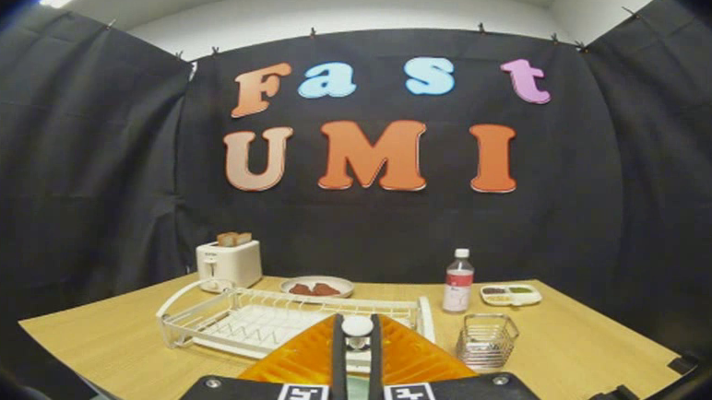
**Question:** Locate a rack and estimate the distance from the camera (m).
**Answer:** (x=253, y=321), 0.562 meters

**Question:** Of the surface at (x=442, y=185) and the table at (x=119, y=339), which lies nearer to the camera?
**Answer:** The table at (x=119, y=339)

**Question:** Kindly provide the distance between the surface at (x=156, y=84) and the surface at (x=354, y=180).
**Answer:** 1.003 meters

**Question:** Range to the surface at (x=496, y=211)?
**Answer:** 0.909 meters

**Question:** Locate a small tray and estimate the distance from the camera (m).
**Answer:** (x=510, y=294), 0.722 meters

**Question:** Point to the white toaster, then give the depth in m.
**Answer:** (x=229, y=263), 0.718 meters

